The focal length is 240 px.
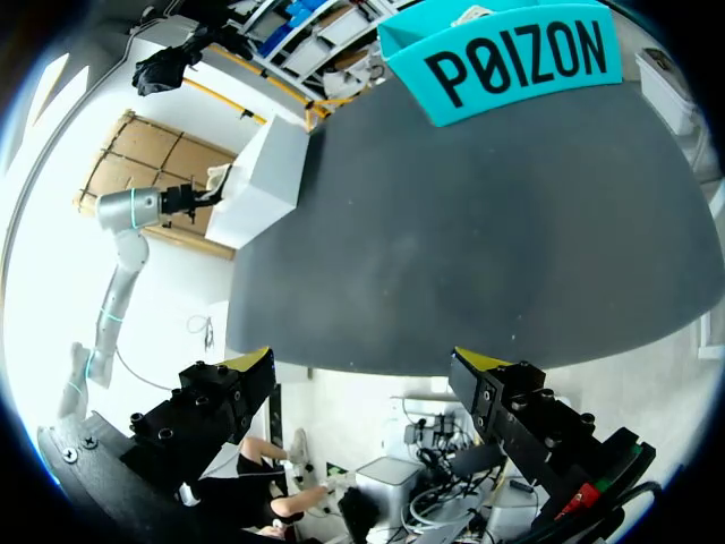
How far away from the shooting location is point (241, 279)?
702 millimetres

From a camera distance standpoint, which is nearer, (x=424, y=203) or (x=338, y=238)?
(x=424, y=203)

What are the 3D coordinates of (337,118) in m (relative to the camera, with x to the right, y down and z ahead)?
(-0.079, -0.433, 0.589)

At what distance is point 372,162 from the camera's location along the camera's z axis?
1.413 ft

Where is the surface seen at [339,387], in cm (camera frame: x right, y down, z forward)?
(-14.7, 68.1, 126.9)

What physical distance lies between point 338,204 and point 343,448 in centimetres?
136.3

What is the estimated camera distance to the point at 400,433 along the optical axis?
85.6cm

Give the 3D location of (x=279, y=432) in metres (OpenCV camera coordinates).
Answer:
(-0.687, 1.310, 1.517)

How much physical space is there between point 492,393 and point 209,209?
1684 mm

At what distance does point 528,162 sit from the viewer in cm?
23.3

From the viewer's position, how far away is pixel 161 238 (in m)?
1.080

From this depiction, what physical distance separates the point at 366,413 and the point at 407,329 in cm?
106.4

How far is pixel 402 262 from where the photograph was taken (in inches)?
12.85

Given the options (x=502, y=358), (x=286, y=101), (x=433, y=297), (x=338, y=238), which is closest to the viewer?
(x=502, y=358)

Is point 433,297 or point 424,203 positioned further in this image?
point 424,203

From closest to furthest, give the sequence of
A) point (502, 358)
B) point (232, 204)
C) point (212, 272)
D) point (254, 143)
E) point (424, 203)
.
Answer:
1. point (502, 358)
2. point (424, 203)
3. point (232, 204)
4. point (254, 143)
5. point (212, 272)

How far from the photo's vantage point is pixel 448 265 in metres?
0.282

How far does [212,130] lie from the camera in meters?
1.342

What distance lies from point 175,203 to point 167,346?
1.148 m

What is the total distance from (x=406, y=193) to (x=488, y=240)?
0.506 feet

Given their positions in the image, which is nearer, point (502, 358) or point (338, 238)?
point (502, 358)

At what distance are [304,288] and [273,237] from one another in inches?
9.30

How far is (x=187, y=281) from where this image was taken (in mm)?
1237
